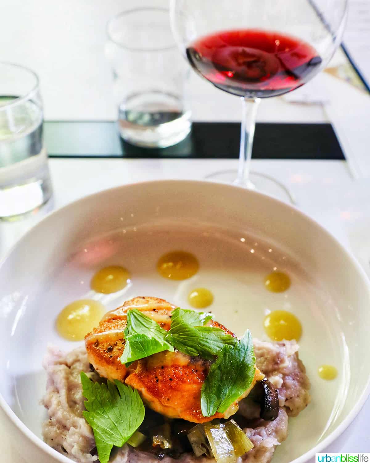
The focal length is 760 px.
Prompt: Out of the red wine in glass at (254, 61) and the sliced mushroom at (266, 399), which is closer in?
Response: the sliced mushroom

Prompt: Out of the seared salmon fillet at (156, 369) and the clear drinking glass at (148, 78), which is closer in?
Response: the seared salmon fillet

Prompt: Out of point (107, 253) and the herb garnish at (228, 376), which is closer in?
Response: the herb garnish at (228, 376)

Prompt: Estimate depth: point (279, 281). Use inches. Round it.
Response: 21 inches

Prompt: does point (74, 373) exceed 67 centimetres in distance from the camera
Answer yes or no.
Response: no

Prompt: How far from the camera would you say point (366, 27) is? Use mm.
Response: 946 millimetres

